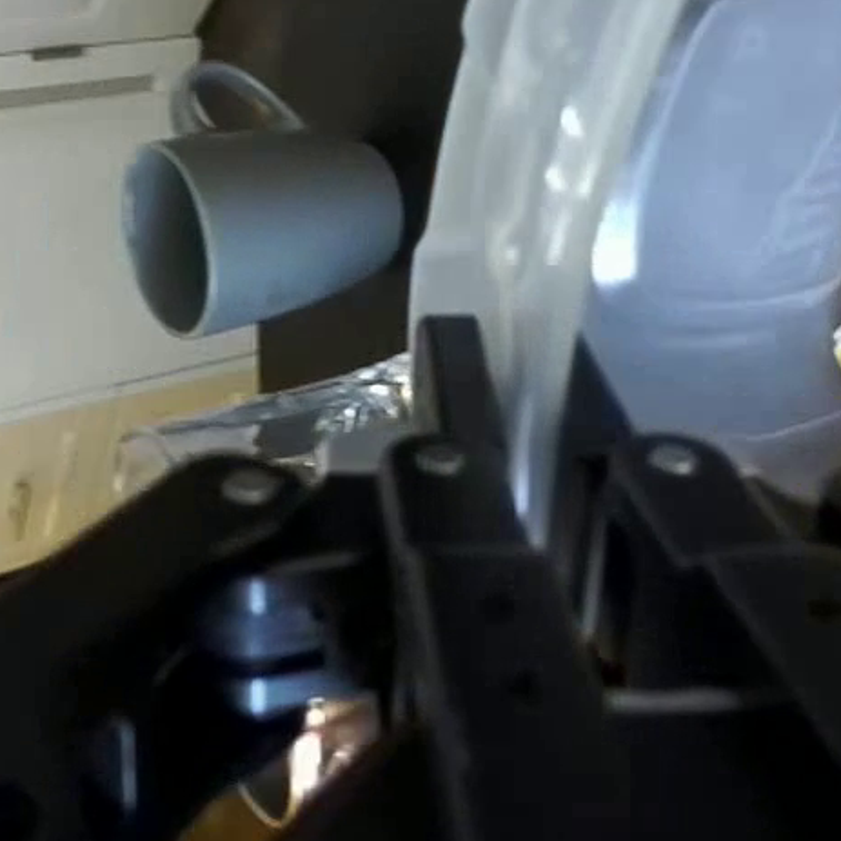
What's the actual width across the grey mug?
[a] 19.2 centimetres [b] 11.3 centimetres [c] 55.8 centimetres [d] 32.8 centimetres
b
how far away is the grey mug from the camera in this shot
[a] 56.9 centimetres [b] 184.7 centimetres [c] 102.5 centimetres
a
